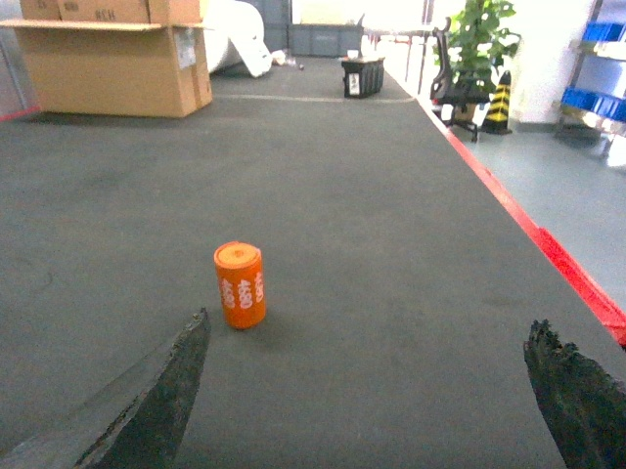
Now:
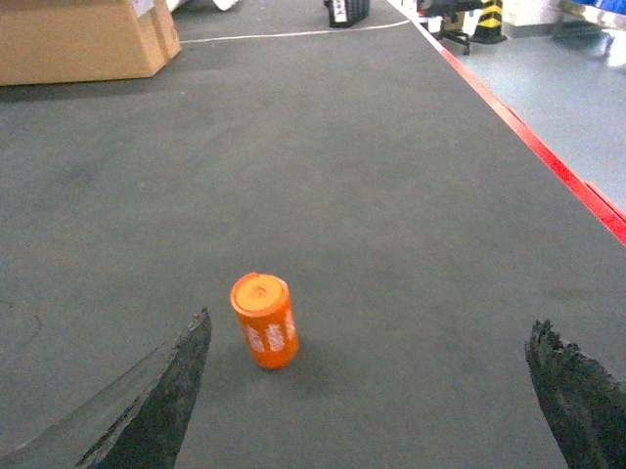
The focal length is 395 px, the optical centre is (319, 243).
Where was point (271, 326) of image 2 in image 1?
[243, 283]
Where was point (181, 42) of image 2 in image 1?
[213, 95]
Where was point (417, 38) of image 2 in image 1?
[417, 112]
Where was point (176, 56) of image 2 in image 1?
[207, 105]
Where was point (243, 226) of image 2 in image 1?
[237, 229]
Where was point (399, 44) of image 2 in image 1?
[402, 115]
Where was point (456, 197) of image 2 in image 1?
[424, 227]
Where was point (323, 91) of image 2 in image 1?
[328, 142]
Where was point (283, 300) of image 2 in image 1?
[256, 262]
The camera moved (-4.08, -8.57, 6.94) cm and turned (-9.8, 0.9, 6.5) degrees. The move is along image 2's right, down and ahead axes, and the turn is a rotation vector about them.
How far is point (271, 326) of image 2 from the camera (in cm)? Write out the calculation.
Same point in image 1: (243, 283)
Lens distortion: small
With the camera's turn undone = (243, 283) rotated by (9.8, -0.9, -6.5) degrees = (238, 224)
Disparity in y = 224 − 326 = -102 px
Pixels from centre = 224 − 243 = -19 px
Depth = (focal length × move down − pixels from centre × move ahead) ÷ disparity = (395 × (-8.57) − (-19) × 6.94) ÷ (-102) = (-3385.15 − (-131.86)) ÷ (-102) = -3253.29 ÷ (-102) = 31.9 cm
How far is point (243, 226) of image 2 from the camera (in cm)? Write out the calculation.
Same point in image 1: (237, 229)
Lens distortion: small
With the camera's turn undone = (237, 229) rotated by (9.8, -0.9, -6.5) degrees = (224, 170)
Disparity in y = 170 − 226 = -56 px
Pixels from centre = 170 − 243 = -73 px
Depth = (focal length × move down − pixels from centre × move ahead) ÷ disparity = (395 × (-8.57) − (-73) × 6.94) ÷ (-56) = (-3385.15 − (-506.62)) ÷ (-56) = -2878.53 ÷ (-56) = 51.4 cm
